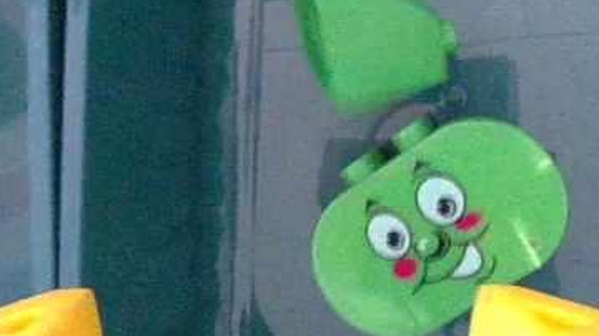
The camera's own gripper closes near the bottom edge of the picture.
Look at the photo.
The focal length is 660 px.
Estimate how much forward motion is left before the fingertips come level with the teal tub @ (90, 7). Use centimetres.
7 centimetres

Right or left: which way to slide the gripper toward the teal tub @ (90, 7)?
left

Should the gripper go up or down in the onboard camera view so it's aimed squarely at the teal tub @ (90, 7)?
up

